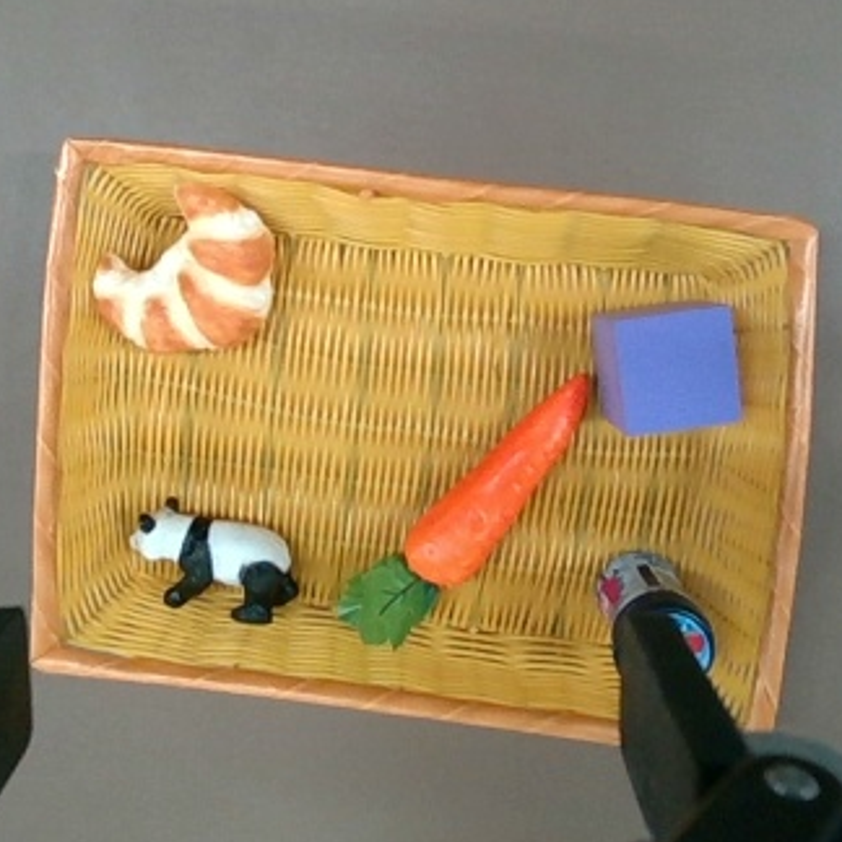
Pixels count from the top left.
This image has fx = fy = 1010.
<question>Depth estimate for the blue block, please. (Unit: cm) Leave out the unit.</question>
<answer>50.9</answer>
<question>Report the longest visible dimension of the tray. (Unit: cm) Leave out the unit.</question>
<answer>39.6</answer>
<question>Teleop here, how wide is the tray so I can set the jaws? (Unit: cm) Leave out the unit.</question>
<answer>27.7</answer>
